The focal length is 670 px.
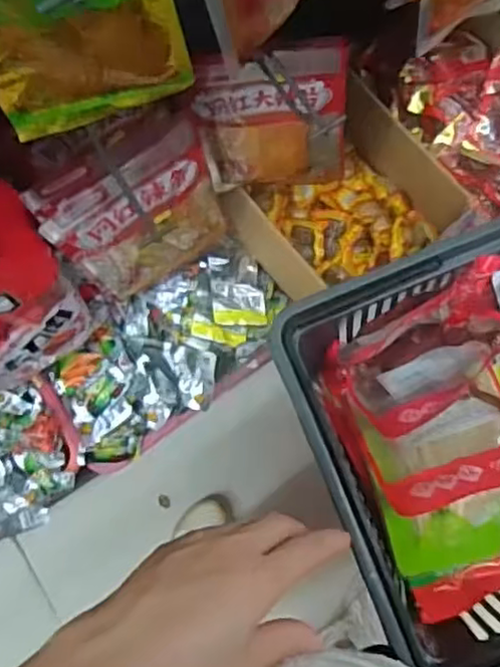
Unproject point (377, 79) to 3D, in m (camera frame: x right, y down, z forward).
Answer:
(0.204, -0.407, 1.054)

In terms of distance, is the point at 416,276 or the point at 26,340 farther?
the point at 26,340

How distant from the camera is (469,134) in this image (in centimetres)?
96.9

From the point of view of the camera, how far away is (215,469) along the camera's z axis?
139.0cm

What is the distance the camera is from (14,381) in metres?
1.03

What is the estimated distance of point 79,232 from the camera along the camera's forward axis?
0.70 meters

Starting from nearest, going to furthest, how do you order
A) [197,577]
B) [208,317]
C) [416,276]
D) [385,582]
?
[197,577]
[385,582]
[416,276]
[208,317]

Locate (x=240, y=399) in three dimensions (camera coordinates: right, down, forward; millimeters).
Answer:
(-19, 136, 1400)

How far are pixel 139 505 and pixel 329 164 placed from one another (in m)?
0.82

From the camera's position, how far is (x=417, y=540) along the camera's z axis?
51.5cm

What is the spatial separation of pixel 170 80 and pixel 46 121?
121mm

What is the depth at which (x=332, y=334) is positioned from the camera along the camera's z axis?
63.7cm

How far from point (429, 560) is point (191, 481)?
92.9 centimetres

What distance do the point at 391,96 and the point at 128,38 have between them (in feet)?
1.96

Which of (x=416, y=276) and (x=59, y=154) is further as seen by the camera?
(x=59, y=154)

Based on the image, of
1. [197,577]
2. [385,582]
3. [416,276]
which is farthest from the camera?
[416,276]

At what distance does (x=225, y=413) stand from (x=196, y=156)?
757 mm

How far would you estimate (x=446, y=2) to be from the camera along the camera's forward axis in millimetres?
529

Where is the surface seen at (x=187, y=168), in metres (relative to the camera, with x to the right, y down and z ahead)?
(-0.068, -0.181, 0.726)

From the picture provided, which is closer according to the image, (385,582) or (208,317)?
(385,582)

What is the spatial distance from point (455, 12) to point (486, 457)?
1.180 ft

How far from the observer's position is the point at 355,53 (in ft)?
3.35

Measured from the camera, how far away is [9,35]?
0.50 meters
